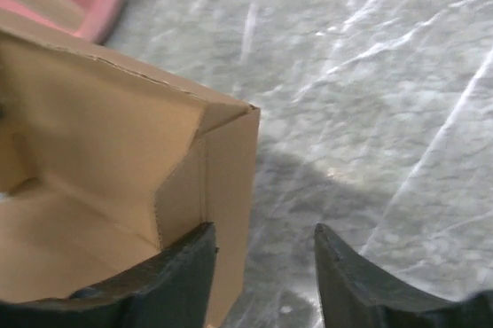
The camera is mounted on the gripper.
- Side offset from my fingertips to the paper box at (100, 175), in cm?
= left: 11.5
- So how far away from us is the paper box at (100, 175) in this picture, in cm?
= 23.7
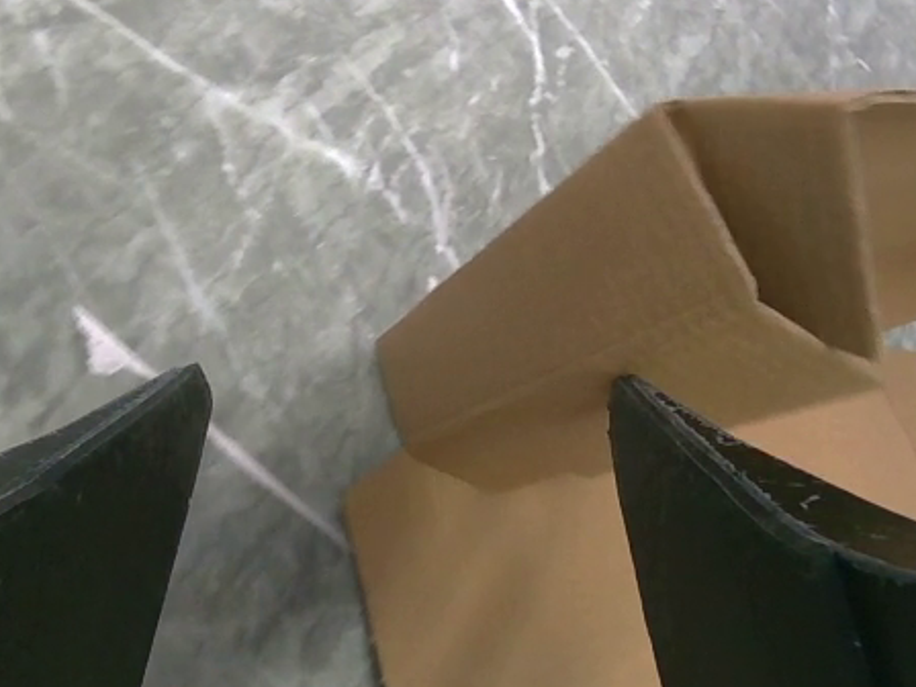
- Side offset from my fingertips to the paper box at (604, 315), in cm?
= right: 3.5
- So how far away from us is the paper box at (604, 315) in this picture, in cm?
= 14.1
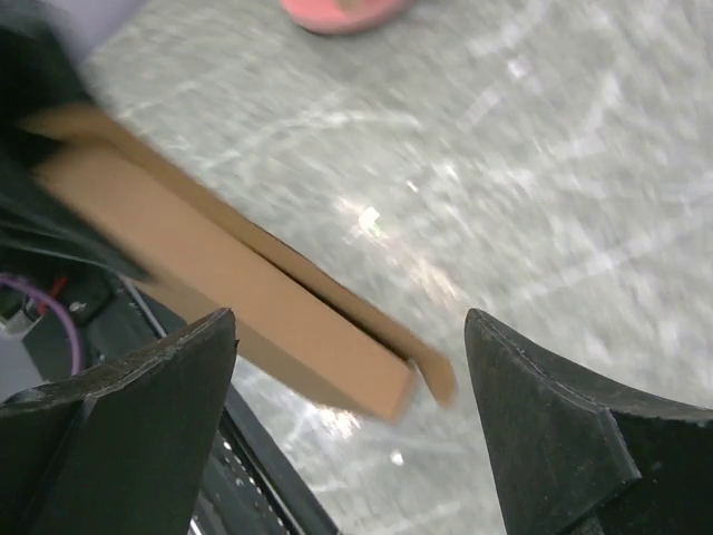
- Side offset from my fingertips to the box at (234, 297), in cm?
= left: 5.5
- So how far away from us is the box at (234, 297) in this picture, in cm?
= 20.1
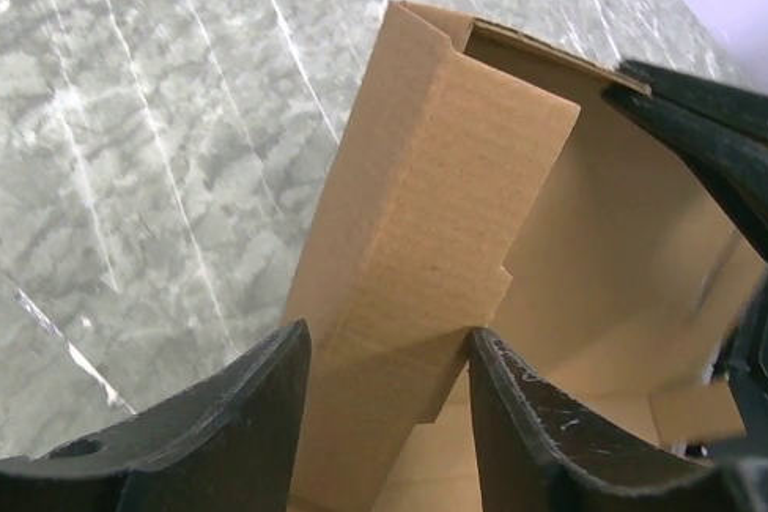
- Side offset from my fingertips to the paper box at (436, 185), in cm?
= right: 1.1
- So how far away from us is the paper box at (436, 185) in this picture, in cm?
= 12.9
